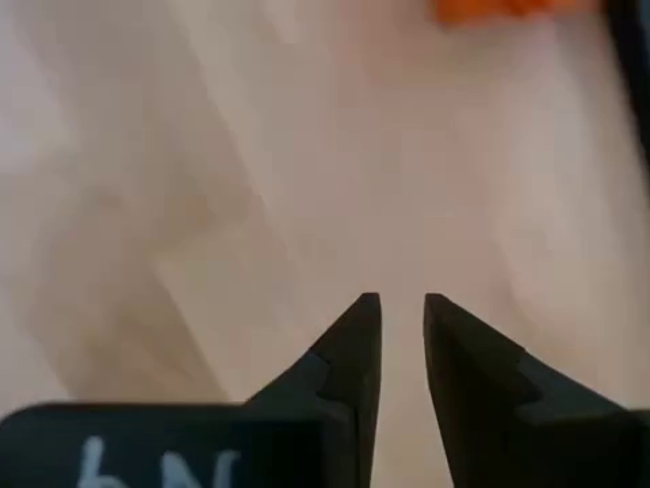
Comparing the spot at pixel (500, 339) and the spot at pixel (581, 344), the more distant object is the spot at pixel (581, 344).
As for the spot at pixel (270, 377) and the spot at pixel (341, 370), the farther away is the spot at pixel (270, 377).
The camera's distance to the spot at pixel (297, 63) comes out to 0.183 m.
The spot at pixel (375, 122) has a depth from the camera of 0.194 m.
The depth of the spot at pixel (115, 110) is 0.168 m.
